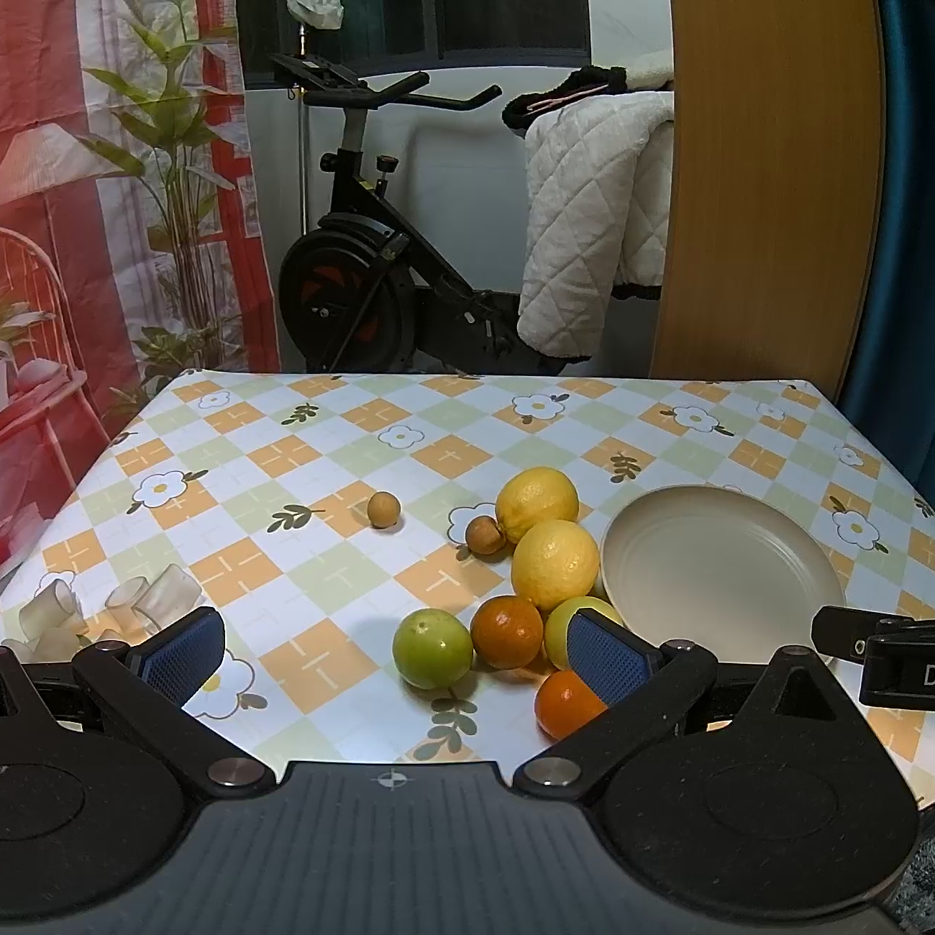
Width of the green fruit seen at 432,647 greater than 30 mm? yes
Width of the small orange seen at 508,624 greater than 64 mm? no
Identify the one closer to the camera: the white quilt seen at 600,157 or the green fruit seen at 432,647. The green fruit is closer.
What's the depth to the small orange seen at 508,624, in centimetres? About 29.3 cm.
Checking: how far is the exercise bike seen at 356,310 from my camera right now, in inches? The depth is 53.8 in.
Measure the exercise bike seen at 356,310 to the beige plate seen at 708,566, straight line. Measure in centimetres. About 119.3 cm apart.
